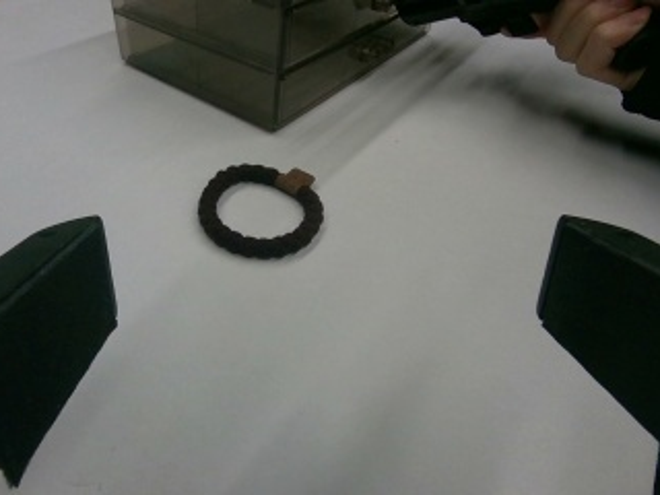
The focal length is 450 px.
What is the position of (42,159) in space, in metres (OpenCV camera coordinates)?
(-0.148, -0.045, 0.219)

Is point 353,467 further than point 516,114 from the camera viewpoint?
No

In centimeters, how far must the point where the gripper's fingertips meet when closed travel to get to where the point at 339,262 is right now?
8.8

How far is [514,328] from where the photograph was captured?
0.19m

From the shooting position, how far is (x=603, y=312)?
81 millimetres

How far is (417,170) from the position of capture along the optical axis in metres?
0.26

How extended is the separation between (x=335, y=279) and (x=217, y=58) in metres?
0.15

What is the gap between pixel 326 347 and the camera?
16.8 centimetres

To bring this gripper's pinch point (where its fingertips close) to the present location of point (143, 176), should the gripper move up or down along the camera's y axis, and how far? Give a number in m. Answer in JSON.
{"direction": "up", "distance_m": 0.038}

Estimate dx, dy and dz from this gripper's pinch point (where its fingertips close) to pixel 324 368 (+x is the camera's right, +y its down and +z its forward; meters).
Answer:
(-0.003, 0.041, 0.050)

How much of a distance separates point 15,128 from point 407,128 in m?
0.23

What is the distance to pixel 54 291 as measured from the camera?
0.07m

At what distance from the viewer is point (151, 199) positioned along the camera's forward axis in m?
0.21

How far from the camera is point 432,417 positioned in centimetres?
15.5

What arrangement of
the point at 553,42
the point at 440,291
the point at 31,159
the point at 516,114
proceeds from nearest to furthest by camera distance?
1. the point at 440,291
2. the point at 31,159
3. the point at 553,42
4. the point at 516,114

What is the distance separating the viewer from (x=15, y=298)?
0.202ft

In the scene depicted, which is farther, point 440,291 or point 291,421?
point 440,291

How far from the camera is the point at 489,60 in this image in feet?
1.30

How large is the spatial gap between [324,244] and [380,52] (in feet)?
0.68

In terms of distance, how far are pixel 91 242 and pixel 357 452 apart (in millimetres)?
105

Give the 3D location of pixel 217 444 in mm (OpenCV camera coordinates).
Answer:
(-35, 61, 137)

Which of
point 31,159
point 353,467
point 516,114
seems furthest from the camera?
point 516,114

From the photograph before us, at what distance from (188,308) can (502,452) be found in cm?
12.1

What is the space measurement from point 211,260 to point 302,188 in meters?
0.06

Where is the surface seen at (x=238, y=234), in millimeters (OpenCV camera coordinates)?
(-41, -6, 194)

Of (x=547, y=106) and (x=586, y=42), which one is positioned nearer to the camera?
(x=586, y=42)

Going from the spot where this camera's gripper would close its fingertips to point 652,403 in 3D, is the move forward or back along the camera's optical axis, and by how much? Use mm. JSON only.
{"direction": "back", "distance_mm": 38}
